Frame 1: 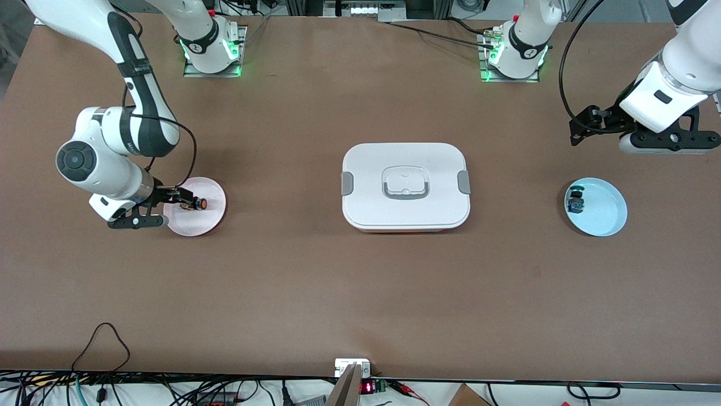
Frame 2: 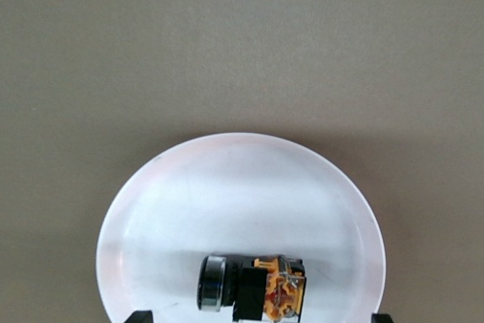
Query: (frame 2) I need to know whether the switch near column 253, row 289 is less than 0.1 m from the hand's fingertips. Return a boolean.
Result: True
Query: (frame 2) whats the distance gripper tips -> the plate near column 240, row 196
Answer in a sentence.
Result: Measured at the fingertips, my distance to the plate near column 240, row 196 is 0.097 m.
